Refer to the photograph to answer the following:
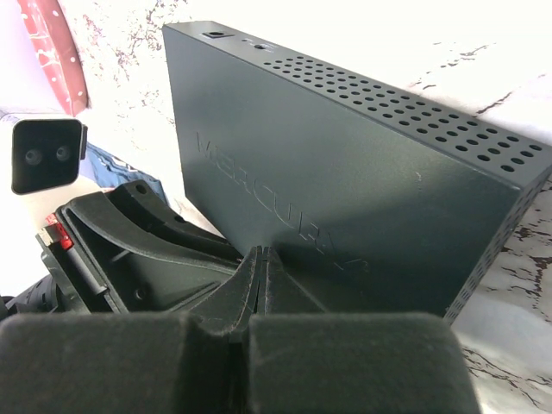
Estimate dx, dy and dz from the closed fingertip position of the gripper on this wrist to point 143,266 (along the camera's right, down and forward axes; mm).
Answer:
(-67, 12, 33)

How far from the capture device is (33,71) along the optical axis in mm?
554

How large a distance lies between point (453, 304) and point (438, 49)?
2.66 inches

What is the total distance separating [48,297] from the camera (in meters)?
0.204

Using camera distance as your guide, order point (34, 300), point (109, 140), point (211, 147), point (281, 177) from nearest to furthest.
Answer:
1. point (281, 177)
2. point (211, 147)
3. point (34, 300)
4. point (109, 140)

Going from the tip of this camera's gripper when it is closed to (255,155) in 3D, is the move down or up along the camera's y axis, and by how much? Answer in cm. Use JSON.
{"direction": "up", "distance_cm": 4.0}

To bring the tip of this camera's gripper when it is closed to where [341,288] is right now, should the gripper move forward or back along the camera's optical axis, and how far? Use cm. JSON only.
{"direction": "back", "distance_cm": 3.0}

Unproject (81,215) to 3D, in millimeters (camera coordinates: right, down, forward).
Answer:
(-101, 3, 172)

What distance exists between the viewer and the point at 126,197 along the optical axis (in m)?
0.206

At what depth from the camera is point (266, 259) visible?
0.125 meters

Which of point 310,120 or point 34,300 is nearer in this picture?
point 310,120

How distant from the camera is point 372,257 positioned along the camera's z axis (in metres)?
0.101

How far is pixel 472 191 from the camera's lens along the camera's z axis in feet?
0.233

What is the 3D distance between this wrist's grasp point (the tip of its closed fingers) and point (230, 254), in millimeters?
44

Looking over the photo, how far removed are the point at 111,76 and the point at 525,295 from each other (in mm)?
372

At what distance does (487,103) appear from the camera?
0.085m

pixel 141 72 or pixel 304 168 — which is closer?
pixel 304 168

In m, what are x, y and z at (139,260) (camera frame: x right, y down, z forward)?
(-0.075, 0.028, 0.181)

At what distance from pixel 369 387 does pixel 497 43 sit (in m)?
0.086

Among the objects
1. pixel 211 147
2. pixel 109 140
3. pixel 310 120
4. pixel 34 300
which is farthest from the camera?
pixel 109 140

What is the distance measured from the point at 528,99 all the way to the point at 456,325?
78 millimetres

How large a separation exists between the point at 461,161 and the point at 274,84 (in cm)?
6.2

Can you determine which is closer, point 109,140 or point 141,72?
point 141,72

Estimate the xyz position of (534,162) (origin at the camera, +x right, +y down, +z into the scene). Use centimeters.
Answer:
(5.4, -1.0, 7.1)

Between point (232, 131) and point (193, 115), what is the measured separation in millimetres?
34

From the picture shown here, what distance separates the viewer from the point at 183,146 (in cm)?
18.7

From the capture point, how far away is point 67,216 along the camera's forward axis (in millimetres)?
174
